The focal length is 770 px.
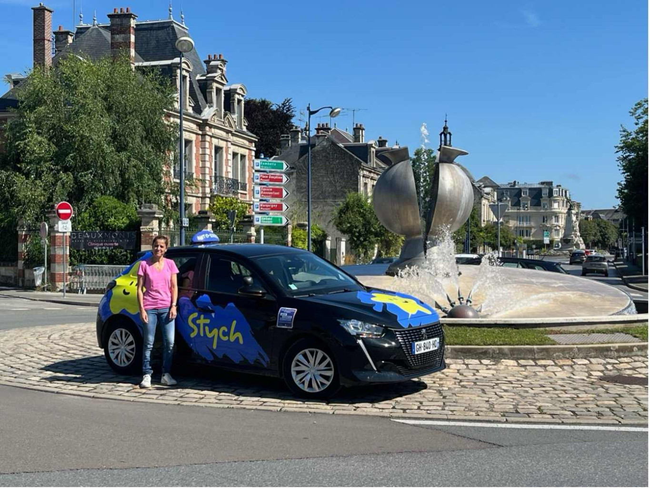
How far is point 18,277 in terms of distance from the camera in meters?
32.7

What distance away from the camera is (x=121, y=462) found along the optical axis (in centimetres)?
580

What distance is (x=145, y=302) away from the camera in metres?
8.95

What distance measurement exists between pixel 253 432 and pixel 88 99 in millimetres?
30007

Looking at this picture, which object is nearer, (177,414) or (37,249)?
(177,414)

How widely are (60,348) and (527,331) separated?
7.34 meters

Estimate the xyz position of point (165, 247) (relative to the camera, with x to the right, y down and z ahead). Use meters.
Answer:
(-1.88, 0.03, 9.07)

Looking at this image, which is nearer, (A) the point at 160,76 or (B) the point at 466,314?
(B) the point at 466,314

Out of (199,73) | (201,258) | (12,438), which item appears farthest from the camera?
(199,73)

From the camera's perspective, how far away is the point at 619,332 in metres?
11.6

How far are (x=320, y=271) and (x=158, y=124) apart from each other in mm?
29033

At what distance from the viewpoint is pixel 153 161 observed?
118 ft

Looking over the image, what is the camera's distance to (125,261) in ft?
102

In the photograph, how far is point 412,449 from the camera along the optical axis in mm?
6148

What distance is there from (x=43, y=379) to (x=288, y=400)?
11.5ft

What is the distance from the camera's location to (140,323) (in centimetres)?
948

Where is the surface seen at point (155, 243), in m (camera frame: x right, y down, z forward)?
(-1.97, -0.01, 9.00)

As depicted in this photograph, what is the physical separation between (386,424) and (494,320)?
200 inches

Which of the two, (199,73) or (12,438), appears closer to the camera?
(12,438)

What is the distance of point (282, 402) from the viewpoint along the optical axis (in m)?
8.12

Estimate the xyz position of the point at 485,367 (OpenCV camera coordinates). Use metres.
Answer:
(2.09, 1.60, 10.02)

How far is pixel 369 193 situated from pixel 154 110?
35.2 m

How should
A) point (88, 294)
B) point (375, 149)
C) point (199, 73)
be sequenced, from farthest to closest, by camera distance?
point (375, 149)
point (199, 73)
point (88, 294)
